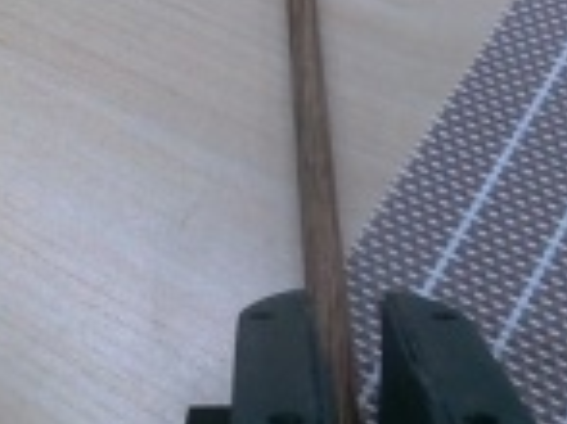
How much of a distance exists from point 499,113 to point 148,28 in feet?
0.202

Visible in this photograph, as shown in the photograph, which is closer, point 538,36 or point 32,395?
point 32,395

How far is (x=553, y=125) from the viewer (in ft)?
0.444

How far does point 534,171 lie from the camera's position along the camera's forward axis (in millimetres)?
131

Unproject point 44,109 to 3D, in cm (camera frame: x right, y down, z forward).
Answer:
(-4.0, -1.7, 14.2)

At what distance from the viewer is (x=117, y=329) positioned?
12.0cm

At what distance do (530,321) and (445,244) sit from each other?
0.055ft

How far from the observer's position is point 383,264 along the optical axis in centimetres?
12.4

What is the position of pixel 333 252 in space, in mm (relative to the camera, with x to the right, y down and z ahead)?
(7, 6, 125)

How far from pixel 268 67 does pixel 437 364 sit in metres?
0.076

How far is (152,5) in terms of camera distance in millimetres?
153

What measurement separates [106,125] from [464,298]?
0.064 meters

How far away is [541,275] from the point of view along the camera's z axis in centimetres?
12.1

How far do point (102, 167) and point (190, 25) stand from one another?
0.106 feet

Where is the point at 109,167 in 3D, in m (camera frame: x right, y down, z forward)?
(-0.028, -0.007, 0.135)

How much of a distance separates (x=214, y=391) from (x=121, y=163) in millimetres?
42

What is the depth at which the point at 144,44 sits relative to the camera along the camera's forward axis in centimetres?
14.8

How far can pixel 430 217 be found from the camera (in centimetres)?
12.7

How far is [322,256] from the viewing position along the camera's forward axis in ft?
0.408
